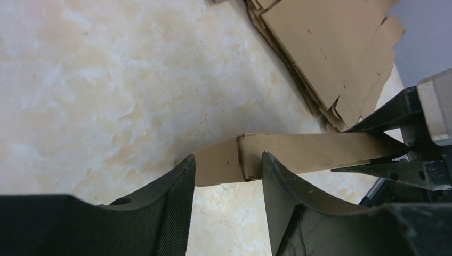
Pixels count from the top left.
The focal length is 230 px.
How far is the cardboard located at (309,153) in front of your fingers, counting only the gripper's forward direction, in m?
0.02 metres
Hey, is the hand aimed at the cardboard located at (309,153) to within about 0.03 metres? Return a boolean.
false
